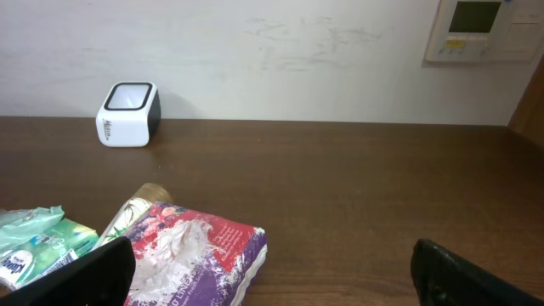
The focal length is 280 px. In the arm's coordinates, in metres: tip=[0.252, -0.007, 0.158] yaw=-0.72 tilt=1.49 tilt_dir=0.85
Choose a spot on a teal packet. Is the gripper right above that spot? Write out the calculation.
Teal packet: pixel (66, 240)
Going straight down, the gripper lands: below the picture
Gap right in the picture ≈ -0.198 m
Gap up in the picture ≈ 0.124 m
Picture right, in the arm's axes = (cos(yaw), sin(yaw)) = (cos(-0.72), sin(-0.72)) = (0.752, -0.659)
Picture up, in the arm's axes = (-sin(yaw), cos(yaw)) = (0.659, 0.752)
Move = gap right × picture right + gap up × picture up = -0.198 × (0.752, -0.659) + 0.124 × (0.659, 0.752) = (-0.067, 0.224) m
Goal = tip + move = (0.252, -0.007) + (-0.067, 0.224) = (0.185, 0.217) m
Length of the move = √((-0.067)² + 0.224²) = 0.234 m
Lined up (within 0.02 m)? 0.234 ≥ 0.02, so no
